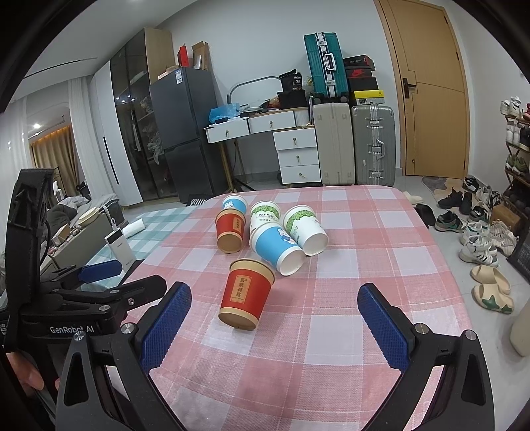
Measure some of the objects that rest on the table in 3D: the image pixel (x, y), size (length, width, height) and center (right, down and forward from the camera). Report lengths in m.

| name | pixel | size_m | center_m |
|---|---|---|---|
| red paper cup | [249, 282] | [0.083, 0.057, 0.071] | [-0.022, 0.118, 0.266] |

